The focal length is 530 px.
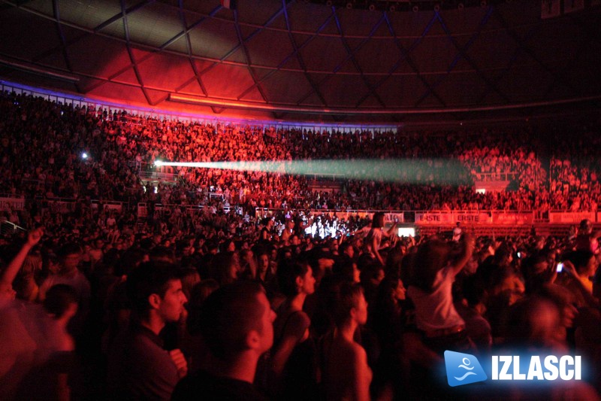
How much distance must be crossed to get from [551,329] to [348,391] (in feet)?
3.94

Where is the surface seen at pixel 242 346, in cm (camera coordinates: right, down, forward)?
(-21, 52, 189)

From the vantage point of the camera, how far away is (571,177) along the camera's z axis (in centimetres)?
2898

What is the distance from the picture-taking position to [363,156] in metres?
33.4

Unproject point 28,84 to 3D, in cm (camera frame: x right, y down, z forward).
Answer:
(-1368, -583, 2647)

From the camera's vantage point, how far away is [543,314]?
2879mm

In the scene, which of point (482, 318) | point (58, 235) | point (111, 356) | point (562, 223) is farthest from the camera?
point (562, 223)

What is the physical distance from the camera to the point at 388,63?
3256 centimetres

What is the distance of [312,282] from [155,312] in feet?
4.73

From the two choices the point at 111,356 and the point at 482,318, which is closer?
the point at 111,356

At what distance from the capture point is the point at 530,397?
3.20 m

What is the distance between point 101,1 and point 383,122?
18723mm

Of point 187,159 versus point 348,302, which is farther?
point 187,159

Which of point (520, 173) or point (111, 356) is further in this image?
point (520, 173)

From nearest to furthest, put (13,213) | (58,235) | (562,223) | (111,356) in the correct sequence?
(111,356), (58,235), (13,213), (562,223)

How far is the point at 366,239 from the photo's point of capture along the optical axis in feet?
28.0

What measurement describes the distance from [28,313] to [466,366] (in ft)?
9.05

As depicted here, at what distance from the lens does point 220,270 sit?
4773mm

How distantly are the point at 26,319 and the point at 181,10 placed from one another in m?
27.2

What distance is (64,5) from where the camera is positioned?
2509cm

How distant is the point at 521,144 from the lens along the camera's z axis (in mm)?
31484

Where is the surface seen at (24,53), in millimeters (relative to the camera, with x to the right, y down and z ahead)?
(-13363, -7127, 25438)

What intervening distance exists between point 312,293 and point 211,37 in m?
27.3
